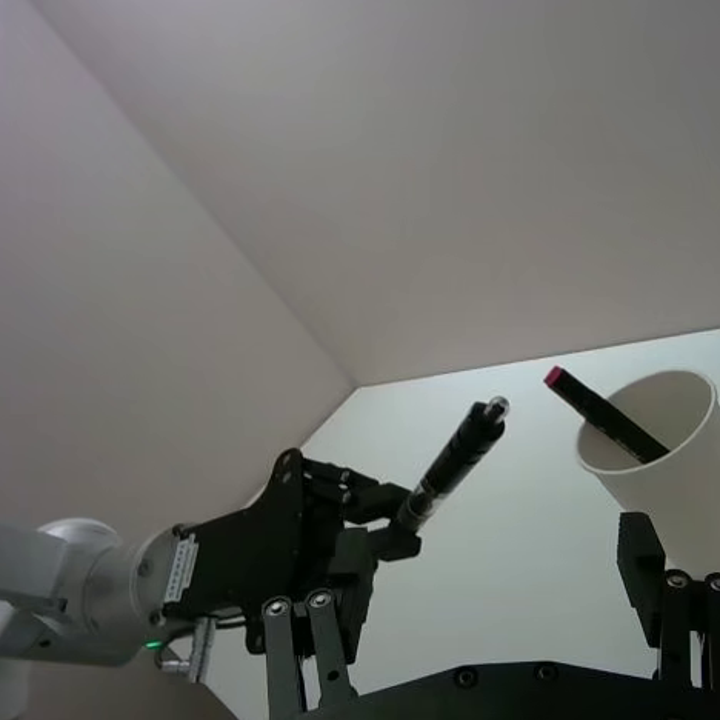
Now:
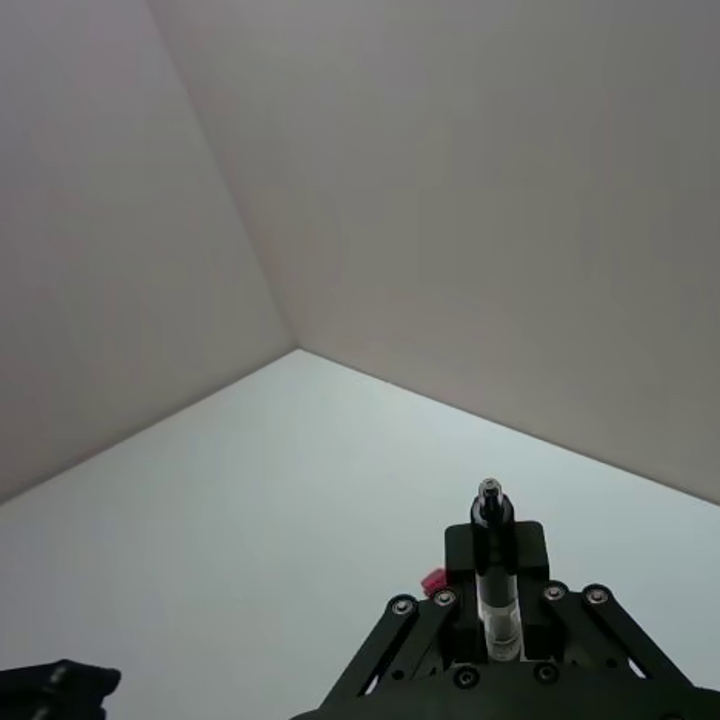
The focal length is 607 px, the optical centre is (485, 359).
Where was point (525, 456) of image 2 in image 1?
[576, 366]
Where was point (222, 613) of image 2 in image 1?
[385, 573]
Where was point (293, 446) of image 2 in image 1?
[385, 449]
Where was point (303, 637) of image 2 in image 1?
[459, 558]
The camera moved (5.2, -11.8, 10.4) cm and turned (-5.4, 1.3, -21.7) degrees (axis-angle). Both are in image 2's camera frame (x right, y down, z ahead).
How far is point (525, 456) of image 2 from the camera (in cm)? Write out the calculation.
Same point in image 1: (576, 366)
Lens distortion: small
Without the rotation = (576, 366) rotated by (5.4, -1.3, 21.7) degrees = (564, 341)
Disparity in y = 341 - 456 = -115 px
Pixels from centre = 341 - 359 = -18 px
Depth = (focal length * move down - pixels from centre * move ahead) / disparity = (607 * (-11.8) - (-18) * 10.4) / (-115) = (-7162.6 - (-187.2)) / (-115) = -6975.4 / (-115) = 60.7 cm
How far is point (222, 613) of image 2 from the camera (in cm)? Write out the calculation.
Same point in image 1: (385, 573)
Lens distortion: small
Without the rotation = (385, 573) rotated by (5.4, -1.3, 21.7) degrees = (314, 460)
Disparity in y = 460 - 613 = -153 px
Pixels from centre = 460 - 359 = 101 px
Depth = (focal length * move down - pixels from centre * move ahead) / disparity = (607 * (-11.8) - 101 * 10.4) / (-153) = (-7162.6 - 1050.4) / (-153) = -8213 / (-153) = 53.7 cm
